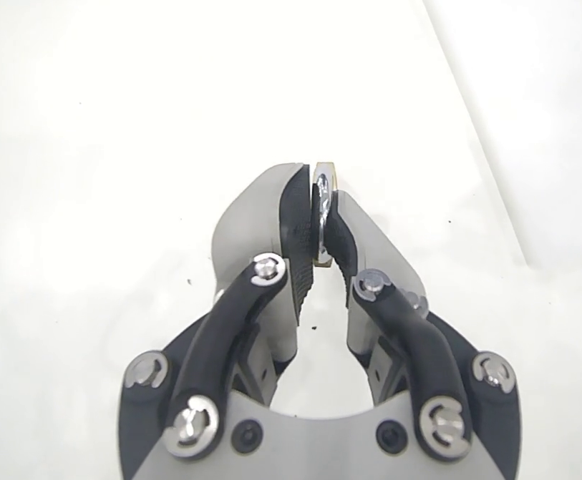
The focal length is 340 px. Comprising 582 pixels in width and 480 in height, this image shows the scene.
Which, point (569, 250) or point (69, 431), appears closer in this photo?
point (569, 250)

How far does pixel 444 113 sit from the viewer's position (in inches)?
6.59

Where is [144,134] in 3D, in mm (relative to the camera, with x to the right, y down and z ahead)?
(-76, -54, 178)

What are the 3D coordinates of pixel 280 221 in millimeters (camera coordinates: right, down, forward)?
(-3, -5, 97)

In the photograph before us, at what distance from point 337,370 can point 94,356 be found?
4.87 inches

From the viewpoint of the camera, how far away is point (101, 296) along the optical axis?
18.4cm

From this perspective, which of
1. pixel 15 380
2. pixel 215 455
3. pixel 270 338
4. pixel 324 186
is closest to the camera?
pixel 215 455

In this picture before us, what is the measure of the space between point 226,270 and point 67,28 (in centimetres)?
17.8

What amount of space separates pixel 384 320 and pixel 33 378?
19.5 centimetres

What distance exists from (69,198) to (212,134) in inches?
3.17

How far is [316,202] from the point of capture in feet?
0.38

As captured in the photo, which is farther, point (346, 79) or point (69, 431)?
point (69, 431)

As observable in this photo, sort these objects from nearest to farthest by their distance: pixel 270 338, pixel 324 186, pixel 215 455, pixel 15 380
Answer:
pixel 215 455 < pixel 270 338 < pixel 324 186 < pixel 15 380

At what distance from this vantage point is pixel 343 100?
0.559 ft

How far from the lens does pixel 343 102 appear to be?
0.559 feet

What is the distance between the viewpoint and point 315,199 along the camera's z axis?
117 mm

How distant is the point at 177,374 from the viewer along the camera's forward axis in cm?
7.9

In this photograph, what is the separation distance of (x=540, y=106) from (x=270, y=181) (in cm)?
16.0

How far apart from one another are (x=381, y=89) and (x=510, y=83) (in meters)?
0.07

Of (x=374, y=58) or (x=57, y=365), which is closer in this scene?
(x=374, y=58)

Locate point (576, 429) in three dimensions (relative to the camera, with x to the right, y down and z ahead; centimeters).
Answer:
(15.7, 10.7, 17.7)

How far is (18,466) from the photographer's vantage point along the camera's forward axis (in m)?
0.19

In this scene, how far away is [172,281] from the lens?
0.18 m
